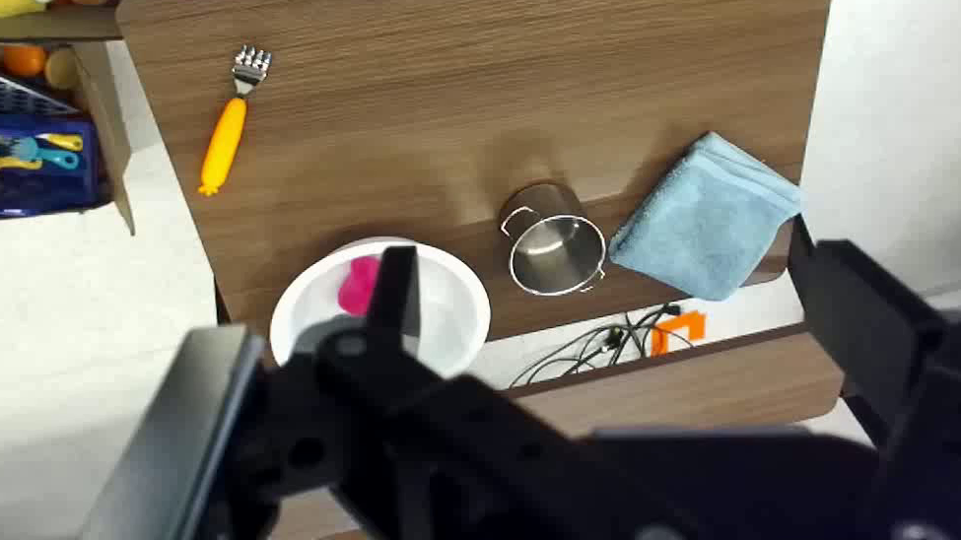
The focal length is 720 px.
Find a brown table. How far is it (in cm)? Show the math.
Location: (453, 78)
Edges: (182, 186), (814, 90)
Span in the image = sqrt((814 - 182)^2 + (186 - 90)^2) = 639 px
Actual span: about 64.1 cm
Depth = focal length * actual span / span in the image = 720 * 64.1 / 639 = 72.2 cm
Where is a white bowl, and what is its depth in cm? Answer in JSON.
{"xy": [453, 313], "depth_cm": 77.0}
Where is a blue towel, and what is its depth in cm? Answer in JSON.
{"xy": [708, 220], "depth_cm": 80.9}
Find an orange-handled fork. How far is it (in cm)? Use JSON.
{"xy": [226, 141], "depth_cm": 64.1}
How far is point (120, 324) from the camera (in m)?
1.58
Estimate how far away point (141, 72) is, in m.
0.61
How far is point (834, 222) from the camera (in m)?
1.92
